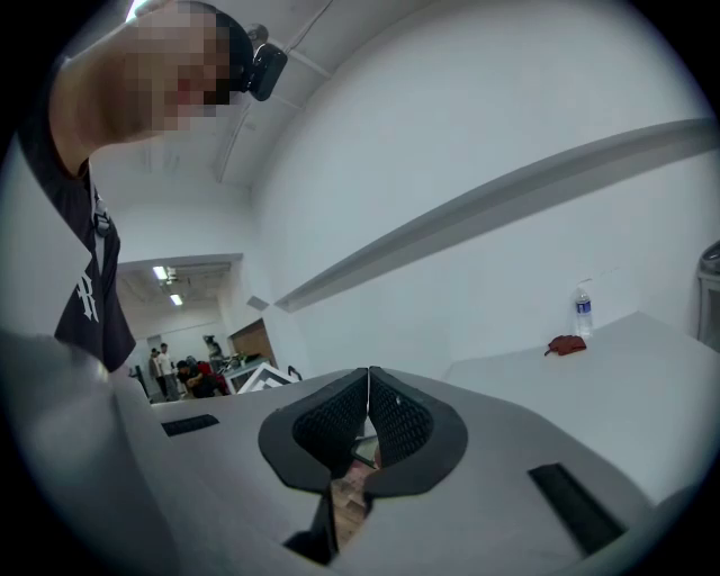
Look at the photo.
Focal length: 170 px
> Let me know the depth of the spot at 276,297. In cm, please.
140.6 cm
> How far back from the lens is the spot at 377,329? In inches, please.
37.5 in
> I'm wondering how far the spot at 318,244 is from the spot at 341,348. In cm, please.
71.4 cm
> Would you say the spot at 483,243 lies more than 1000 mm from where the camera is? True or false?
False
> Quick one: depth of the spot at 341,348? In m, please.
1.148 m
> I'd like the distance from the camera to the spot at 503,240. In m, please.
0.544 m
